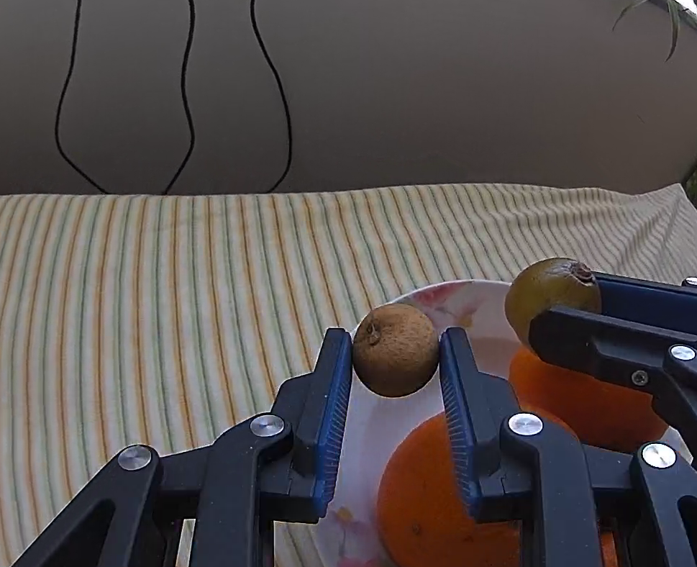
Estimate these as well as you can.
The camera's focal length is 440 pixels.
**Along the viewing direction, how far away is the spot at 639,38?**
395 mm.

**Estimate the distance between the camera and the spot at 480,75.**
408 mm.

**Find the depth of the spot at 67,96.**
301 mm.

